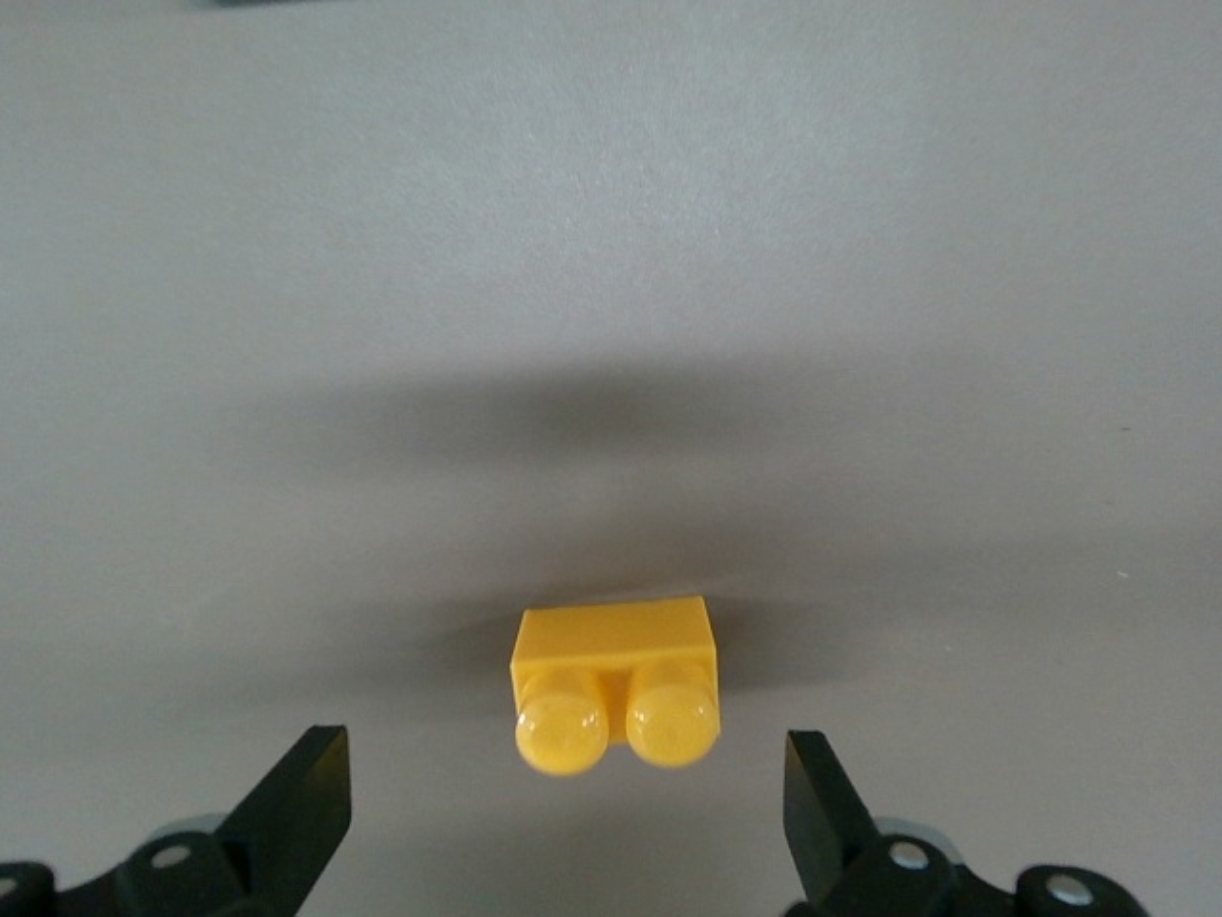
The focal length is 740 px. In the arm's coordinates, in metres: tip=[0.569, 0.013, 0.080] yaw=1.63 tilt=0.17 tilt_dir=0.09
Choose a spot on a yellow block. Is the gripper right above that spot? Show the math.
Yellow block: at (604, 673)
Spot straight below the gripper: (585, 579)
Gap right in the image ≈ 0.006 m
Gap up in the image ≈ -0.015 m
Image right, in the arm's axes = (cos(yaw), sin(yaw)) = (cos(1.63), sin(1.63)) = (-0.059, 0.998)
Image up, in the arm's axes = (-sin(yaw), cos(yaw)) = (-0.998, -0.059)
Move = gap right * image right + gap up * image up = 0.006 * (-0.059, 0.998) + (-0.015) * (-0.998, -0.059) = (0.015, 0.007) m
Target = tip + move = (0.569, 0.013) + (0.015, 0.007) = (0.584, 0.020) m
Distance to move = sqrt(0.015^2 + 0.007^2) = 0.017 m
Lined up (within 0.02 m)? 0.017 < 0.02, so yes
